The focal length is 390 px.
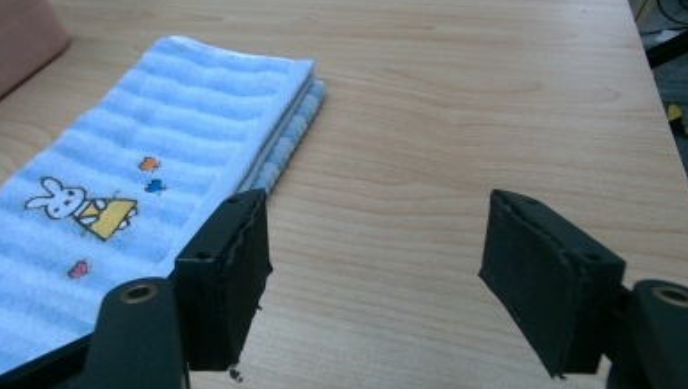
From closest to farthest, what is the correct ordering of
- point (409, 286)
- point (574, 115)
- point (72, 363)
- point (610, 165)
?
point (72, 363) < point (409, 286) < point (610, 165) < point (574, 115)

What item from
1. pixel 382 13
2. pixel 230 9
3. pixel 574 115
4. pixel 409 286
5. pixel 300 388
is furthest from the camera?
pixel 230 9

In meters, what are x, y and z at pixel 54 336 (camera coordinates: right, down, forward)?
(-0.109, 0.054, 0.145)

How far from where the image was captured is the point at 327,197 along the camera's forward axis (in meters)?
0.195

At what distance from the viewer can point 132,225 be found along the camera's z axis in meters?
0.174

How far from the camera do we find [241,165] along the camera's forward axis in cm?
18.7

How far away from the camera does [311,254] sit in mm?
176

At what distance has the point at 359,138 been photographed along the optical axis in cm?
21.9

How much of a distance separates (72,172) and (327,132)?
5.29 inches

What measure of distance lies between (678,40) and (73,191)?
1.275m

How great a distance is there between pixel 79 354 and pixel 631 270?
18.6 cm

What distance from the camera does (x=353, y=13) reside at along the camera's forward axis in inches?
12.17

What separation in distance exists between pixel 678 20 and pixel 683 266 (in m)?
1.471

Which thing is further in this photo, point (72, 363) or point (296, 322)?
point (296, 322)

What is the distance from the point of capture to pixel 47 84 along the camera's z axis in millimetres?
287

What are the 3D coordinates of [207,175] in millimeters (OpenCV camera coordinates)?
(-66, -9, 187)

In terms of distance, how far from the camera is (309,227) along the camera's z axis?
0.184 m

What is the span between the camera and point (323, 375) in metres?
0.143

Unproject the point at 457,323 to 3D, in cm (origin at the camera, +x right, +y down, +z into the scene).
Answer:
(4.4, 5.0, 15.0)

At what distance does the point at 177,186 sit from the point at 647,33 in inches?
60.43

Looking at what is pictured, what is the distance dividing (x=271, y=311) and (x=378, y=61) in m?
0.182

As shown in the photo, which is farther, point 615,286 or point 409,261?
point 409,261

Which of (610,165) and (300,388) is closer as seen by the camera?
(300,388)
